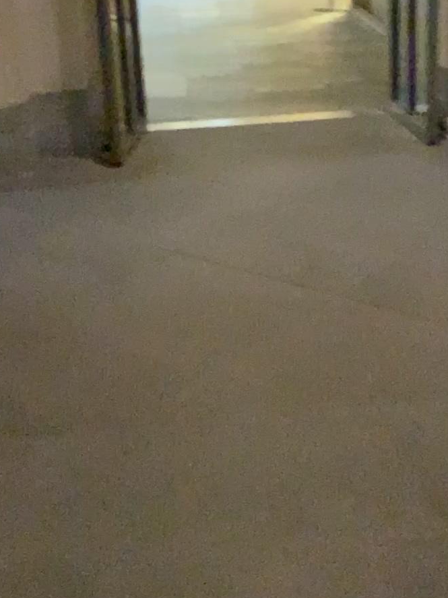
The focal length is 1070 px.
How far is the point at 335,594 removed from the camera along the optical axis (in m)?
2.43

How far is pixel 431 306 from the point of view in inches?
150

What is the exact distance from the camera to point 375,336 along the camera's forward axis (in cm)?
361

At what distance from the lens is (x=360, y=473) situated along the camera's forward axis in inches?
113

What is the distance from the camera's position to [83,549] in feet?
8.63

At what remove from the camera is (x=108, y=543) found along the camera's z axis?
2.65 m

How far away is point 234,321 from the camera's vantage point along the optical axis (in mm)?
3781

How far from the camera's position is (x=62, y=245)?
458 centimetres

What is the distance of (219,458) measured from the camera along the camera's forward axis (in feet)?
9.74
